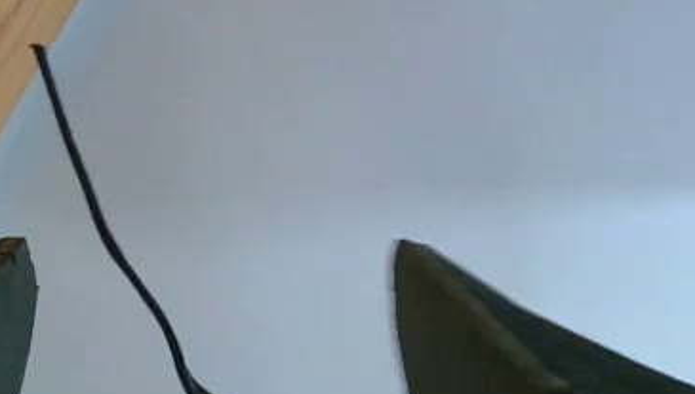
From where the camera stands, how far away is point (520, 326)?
0.340 feet

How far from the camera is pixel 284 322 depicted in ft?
2.127

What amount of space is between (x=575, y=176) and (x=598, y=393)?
0.678 m

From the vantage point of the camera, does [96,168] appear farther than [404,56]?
No

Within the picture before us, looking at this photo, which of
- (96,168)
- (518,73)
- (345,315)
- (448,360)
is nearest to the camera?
(448,360)

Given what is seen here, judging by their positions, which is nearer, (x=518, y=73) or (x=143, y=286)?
(x=143, y=286)

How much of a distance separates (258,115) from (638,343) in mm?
373

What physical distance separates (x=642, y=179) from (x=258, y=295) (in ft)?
1.160

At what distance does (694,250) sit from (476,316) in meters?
0.713

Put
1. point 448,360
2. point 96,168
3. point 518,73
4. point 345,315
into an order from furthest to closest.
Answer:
point 518,73 > point 345,315 > point 96,168 > point 448,360

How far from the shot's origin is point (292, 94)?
67.1 cm

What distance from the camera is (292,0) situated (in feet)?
2.232

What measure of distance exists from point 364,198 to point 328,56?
4.82 inches

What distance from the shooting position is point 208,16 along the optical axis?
65.8 centimetres

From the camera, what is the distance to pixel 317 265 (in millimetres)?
661

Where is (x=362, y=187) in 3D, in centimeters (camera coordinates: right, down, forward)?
(1.0, -0.8, 68.0)

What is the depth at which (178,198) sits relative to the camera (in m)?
0.633

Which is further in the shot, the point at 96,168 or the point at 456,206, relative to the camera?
the point at 456,206

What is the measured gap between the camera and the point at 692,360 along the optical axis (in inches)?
29.45

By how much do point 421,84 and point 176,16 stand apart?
214mm

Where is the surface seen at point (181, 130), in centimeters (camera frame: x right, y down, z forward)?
(-13.3, -5.3, 64.0)

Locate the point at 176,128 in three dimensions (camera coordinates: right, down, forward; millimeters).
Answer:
(-137, -55, 639)

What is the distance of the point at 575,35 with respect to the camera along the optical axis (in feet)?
2.476
